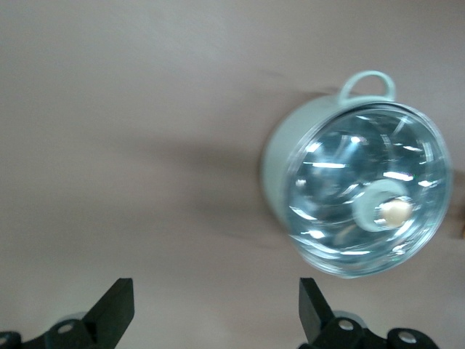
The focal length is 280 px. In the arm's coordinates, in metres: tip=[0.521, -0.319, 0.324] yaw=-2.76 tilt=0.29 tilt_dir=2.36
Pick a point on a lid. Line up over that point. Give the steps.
Lid: pixel (341, 216)
Spot straight below the gripper: (204, 147)
Error right in the picture ~ 0.190 m
Error up in the picture ~ -0.080 m
Picture right, in the arm's axes = (cos(yaw), sin(yaw)) = (cos(-2.76), sin(-2.76)) = (-0.928, -0.372)
Picture up, in the arm's axes = (-sin(yaw), cos(yaw)) = (0.372, -0.928)
Move = error right * picture right + error up * picture up = 0.190 * (-0.928, -0.372) + (-0.080) * (0.372, -0.928) = (-0.206, 0.004) m
Target = tip + move = (0.521, -0.319) + (-0.206, 0.004) = (0.315, -0.315) m
Length of the move = sqrt((-0.206)**2 + 0.004**2) = 0.206 m
Lined up before the move (within 0.02 m)? 0.206 >= 0.02, so no
